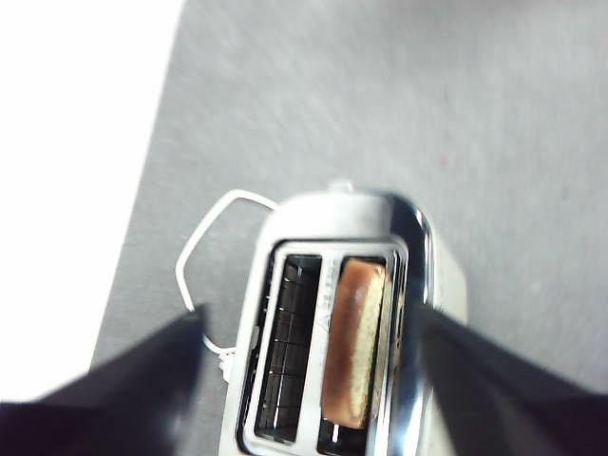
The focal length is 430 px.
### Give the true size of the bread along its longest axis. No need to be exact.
10 cm.

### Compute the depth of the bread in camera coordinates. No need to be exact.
27 cm.

